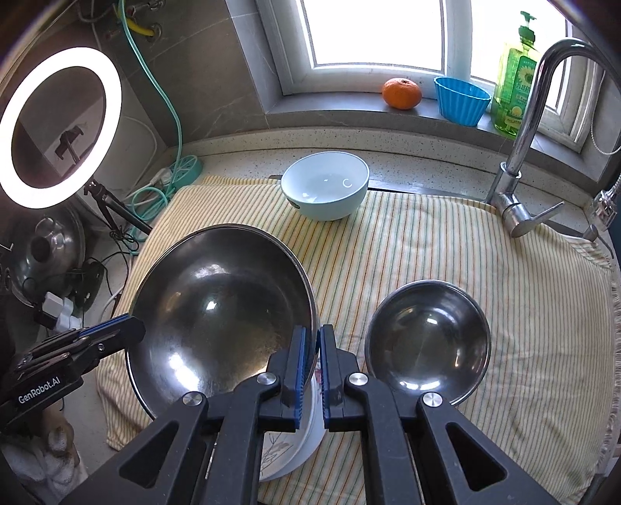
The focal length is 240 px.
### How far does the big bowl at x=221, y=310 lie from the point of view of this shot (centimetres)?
17.1 centimetres

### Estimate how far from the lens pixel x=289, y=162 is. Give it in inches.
17.6 inches

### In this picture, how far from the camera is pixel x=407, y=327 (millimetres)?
205 millimetres

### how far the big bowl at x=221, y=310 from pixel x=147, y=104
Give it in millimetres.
635 millimetres

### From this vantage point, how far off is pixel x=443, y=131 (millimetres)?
339 millimetres

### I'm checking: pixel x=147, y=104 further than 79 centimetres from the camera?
no

